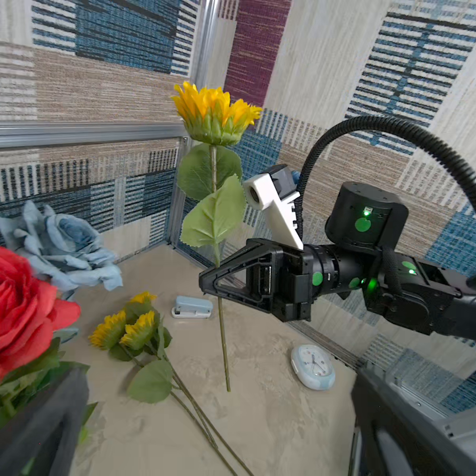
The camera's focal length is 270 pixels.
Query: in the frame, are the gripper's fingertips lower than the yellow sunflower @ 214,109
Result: yes
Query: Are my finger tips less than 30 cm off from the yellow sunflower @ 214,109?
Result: yes
